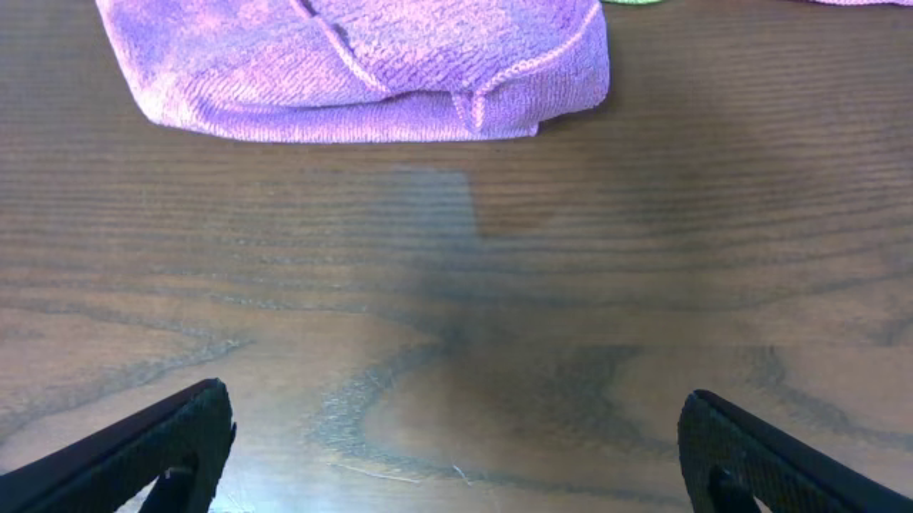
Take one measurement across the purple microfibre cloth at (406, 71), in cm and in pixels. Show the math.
Real span ≈ 21.7 cm
Opposite edges: (123, 71), (608, 71)
Span in pixels = 608 − 123 = 485 px
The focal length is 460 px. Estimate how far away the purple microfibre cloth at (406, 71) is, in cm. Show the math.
Depth = focal length × real span ÷ span in pixels = 460 × 21.7 ÷ 485 = 20.6 cm
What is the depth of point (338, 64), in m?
0.185
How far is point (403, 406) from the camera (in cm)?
18.0
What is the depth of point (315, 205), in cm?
20.5
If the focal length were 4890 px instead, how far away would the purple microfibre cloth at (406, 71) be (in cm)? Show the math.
Depth = focal length × real span ÷ span in pixels = 4890 × 21.7 ÷ 485 = 218.8 cm
